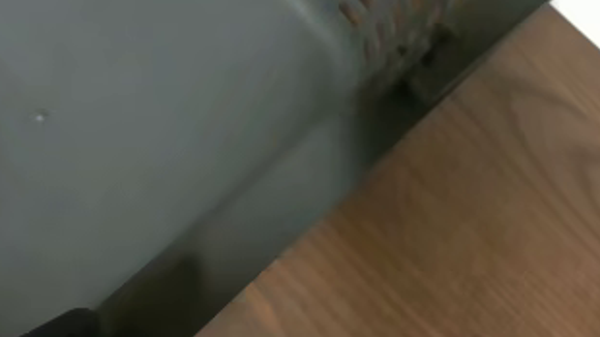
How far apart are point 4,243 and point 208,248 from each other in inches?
10.06

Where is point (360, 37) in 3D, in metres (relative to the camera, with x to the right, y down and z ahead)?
(0.041, -0.086, 0.410)

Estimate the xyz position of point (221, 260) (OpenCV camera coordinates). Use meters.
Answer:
(-0.016, 0.019, 0.140)

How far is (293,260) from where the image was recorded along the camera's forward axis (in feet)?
1.362

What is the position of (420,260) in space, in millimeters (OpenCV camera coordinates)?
(84, 63, 431)

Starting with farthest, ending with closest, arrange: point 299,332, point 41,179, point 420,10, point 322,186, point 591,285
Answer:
point 591,285, point 299,332, point 41,179, point 420,10, point 322,186

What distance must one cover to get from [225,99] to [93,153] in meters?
0.080

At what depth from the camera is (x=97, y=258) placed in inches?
14.43

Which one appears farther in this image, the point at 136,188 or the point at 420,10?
the point at 136,188

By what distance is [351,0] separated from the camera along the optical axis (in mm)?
398

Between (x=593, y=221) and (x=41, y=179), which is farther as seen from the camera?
(x=593, y=221)

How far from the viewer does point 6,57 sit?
0.375 meters

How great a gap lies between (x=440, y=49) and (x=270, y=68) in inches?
10.41

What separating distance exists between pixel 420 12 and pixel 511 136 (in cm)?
17.9

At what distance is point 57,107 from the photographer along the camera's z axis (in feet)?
1.235

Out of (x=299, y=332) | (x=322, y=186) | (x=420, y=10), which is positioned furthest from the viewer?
(x=299, y=332)

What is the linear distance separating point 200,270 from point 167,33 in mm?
287

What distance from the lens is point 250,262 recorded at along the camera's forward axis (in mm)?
139

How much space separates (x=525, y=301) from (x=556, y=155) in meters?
0.119

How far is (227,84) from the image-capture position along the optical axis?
0.402 m

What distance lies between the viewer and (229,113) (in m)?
0.399

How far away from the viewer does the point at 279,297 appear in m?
0.410

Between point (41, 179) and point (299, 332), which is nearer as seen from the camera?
point (41, 179)
